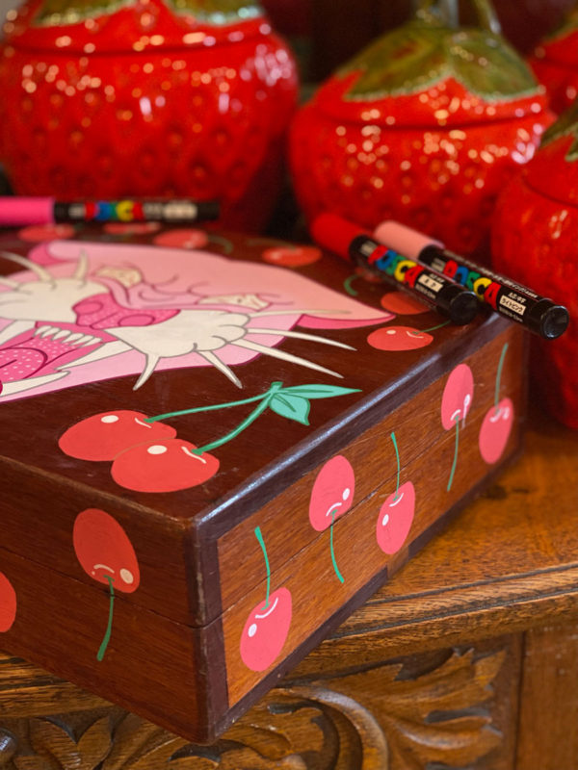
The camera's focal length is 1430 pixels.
Estimate the pink marker cap seen at x=404, y=239's real width, not how big it looks in the image.
approx. 1.3 centimetres

Edge to edge, how wide is the posca marker seen at x=480, y=281?
approx. 1.1 centimetres

Give me the width of the red marker cap seen at x=335, y=233, please.
approx. 1.7 centimetres

